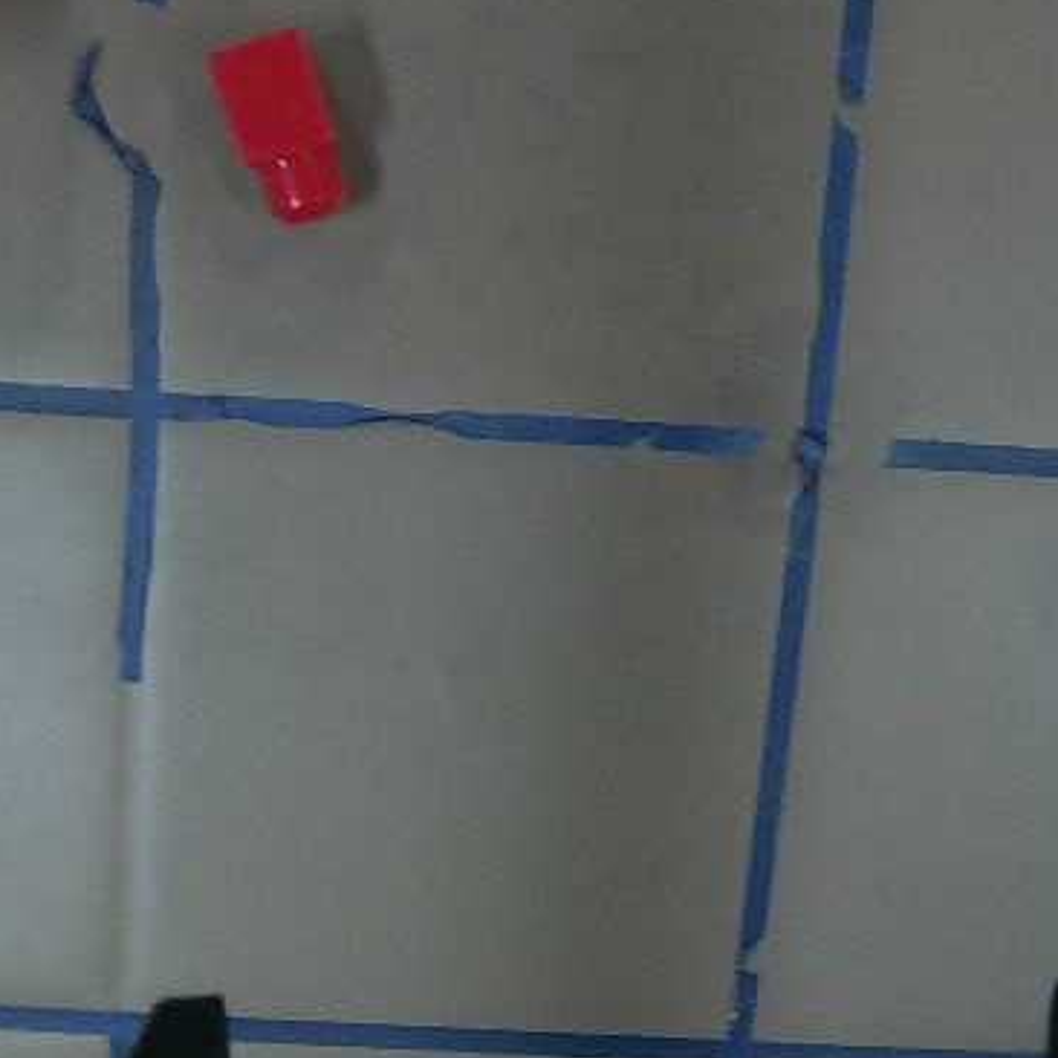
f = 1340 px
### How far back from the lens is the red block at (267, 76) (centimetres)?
About 42.7 cm.

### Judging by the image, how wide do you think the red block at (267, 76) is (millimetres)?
About 31 mm.

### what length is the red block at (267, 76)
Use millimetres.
About 57 mm.

